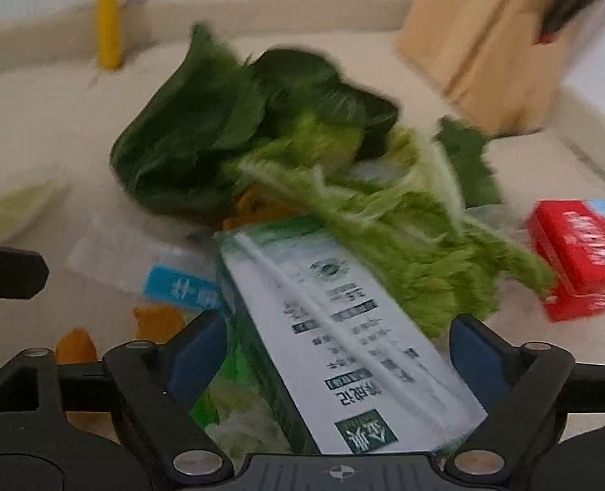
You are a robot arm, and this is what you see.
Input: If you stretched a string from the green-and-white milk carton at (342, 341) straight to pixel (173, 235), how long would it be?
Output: 13 cm
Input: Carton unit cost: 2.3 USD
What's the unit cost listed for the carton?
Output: The listed unit cost is 2.3 USD.
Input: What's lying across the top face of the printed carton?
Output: a thin whitish straw-like strip
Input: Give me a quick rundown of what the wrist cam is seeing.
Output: A pale surface holds a pile of leafy greens, a white and green carton with Chinese text, and some orange scraps. A red box sits off to the right, with a wooden object at the back. Black gripper parts show along the bottom of the frame.
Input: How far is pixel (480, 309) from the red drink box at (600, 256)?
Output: 11 cm
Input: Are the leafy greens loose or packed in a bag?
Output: mostly loose
